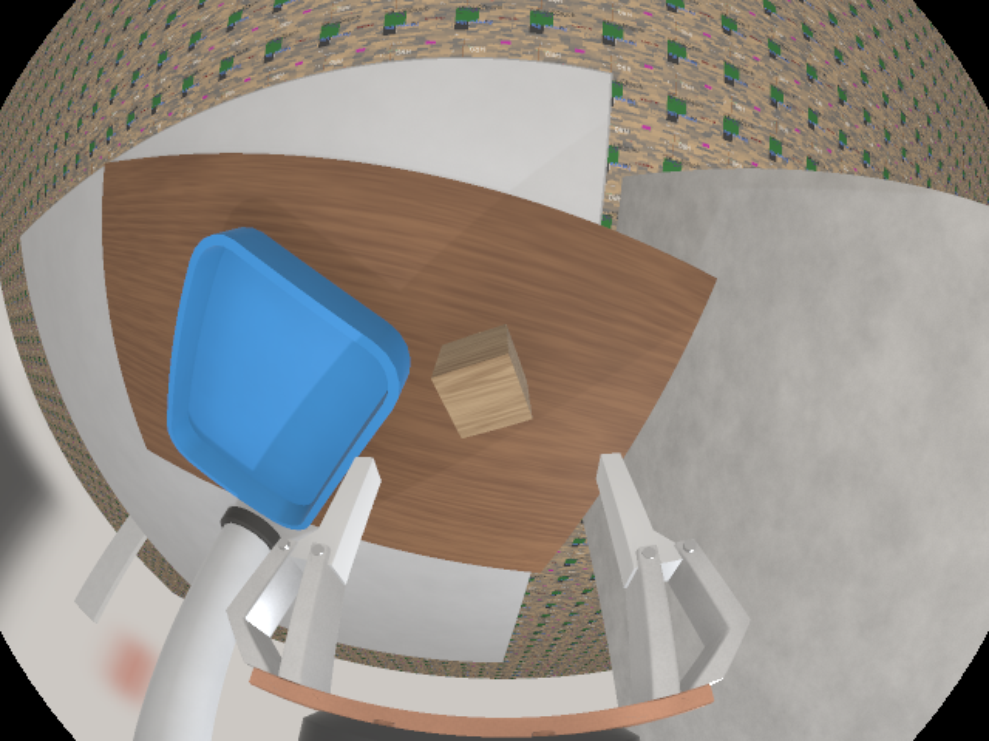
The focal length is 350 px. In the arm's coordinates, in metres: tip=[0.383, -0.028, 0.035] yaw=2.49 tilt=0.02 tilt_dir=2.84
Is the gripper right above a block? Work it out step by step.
Block: pixel (482, 382)
Where the gripper would land: (488, 399)
Error right in the picture ~ -0.002 m
Error up in the picture ~ 0.011 m
Picture right, in the arm's axes = (cos(yaw), sin(yaw)) = (cos(2.49), sin(2.49)) = (-0.795, 0.606)
Picture up, in the arm's axes = (-sin(yaw), cos(yaw)) = (-0.606, -0.795)
Move = error right * picture right + error up * picture up = -0.002 * (-0.795, 0.606) + 0.011 * (-0.606, -0.795) = (-0.005, -0.010) m
New position = tip + move = (0.383, -0.028) + (-0.005, -0.010) = (0.378, -0.038) m
Distance to move = sqrt((-0.005)**2 + (-0.010)**2) = 0.011 m
Lined up (within 0.02 m)? 0.011 < 0.02, so yes
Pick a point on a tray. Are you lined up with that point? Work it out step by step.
Tray: pixel (275, 375)
Where the gripper would land: (488, 399)
Error right in the picture ~ -0.169 m
Error up in the picture ~ -0.003 m
Picture right, in the arm's axes = (cos(yaw), sin(yaw)) = (cos(2.49), sin(2.49)) = (-0.795, 0.606)
Picture up, in the arm's axes = (-sin(yaw), cos(yaw)) = (-0.606, -0.795)
Move = error right * picture right + error up * picture up = -0.169 * (-0.795, 0.606) + (-0.003) * (-0.606, -0.795) = (0.136, -0.100) m
New position = tip + move = (0.383, -0.028) + (0.136, -0.100) = (0.519, -0.128) m
Distance to move = sqrt(0.136**2 + (-0.100)**2) = 0.169 m
Lined up (within 0.02 m)? 0.169 >= 0.02, so no
